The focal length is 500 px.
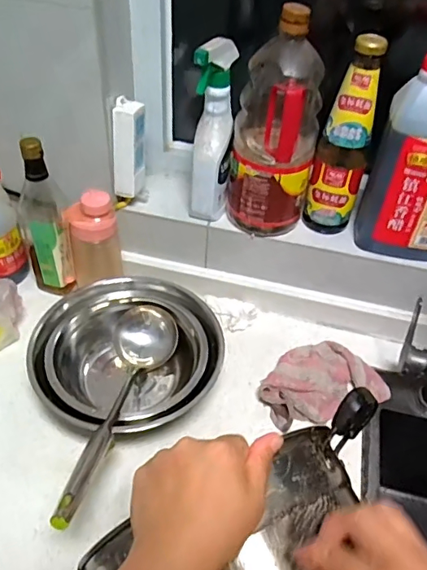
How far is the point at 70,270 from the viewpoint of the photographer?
0.763m

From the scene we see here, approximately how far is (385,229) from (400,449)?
36.3 cm

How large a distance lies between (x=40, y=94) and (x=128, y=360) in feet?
1.352

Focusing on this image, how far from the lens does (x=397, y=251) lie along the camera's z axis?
2.311 ft

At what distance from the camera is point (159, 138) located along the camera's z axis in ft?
2.596

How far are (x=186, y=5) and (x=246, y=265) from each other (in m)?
1.467

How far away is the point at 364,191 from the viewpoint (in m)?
0.732

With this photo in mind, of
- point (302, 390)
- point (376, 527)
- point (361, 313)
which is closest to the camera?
point (376, 527)

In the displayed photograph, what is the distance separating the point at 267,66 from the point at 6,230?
449mm

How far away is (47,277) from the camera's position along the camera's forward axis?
78.9cm

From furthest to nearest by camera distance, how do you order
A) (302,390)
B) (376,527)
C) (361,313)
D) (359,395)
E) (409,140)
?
(361,313) → (302,390) → (409,140) → (359,395) → (376,527)

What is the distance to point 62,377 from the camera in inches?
25.64

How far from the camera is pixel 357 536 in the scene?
1.015 feet

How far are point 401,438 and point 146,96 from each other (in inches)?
26.12

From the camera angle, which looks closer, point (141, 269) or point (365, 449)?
point (365, 449)

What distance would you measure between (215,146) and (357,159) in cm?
20.1

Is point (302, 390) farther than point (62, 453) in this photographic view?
Yes

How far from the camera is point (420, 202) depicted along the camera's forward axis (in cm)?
64.8

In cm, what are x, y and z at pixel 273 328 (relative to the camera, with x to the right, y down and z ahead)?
(9.4, 6.8, 78.2)

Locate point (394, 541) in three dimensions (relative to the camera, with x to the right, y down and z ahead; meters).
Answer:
(0.108, 0.153, 0.298)

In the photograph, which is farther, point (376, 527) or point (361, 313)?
point (361, 313)

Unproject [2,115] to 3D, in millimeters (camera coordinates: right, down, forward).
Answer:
(-320, -258, 762)

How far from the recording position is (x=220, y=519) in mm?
306
